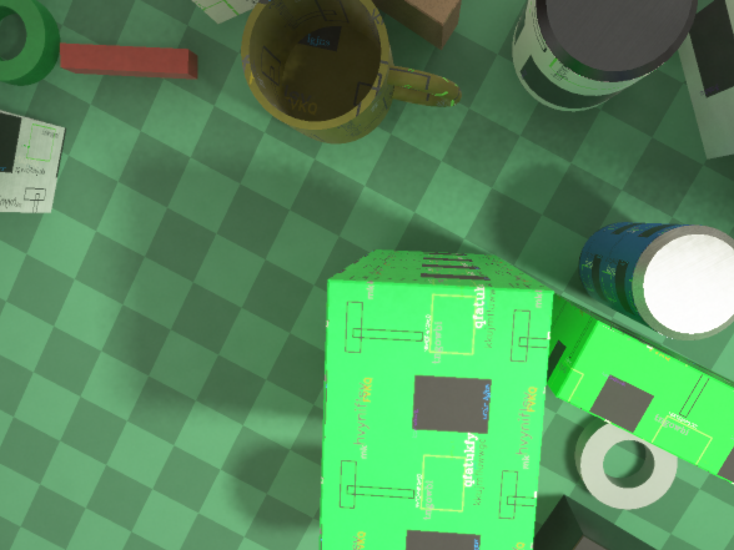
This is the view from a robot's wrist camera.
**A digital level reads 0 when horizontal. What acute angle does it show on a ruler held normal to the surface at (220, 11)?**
0 degrees

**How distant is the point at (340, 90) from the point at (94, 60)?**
5.9 inches

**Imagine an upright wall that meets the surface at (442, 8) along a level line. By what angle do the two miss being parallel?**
89 degrees

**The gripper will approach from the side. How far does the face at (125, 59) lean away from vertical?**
90 degrees

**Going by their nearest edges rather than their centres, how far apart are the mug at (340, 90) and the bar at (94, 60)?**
2.0 inches

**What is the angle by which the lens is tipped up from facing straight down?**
7 degrees

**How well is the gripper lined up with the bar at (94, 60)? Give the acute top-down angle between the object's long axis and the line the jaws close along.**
5 degrees

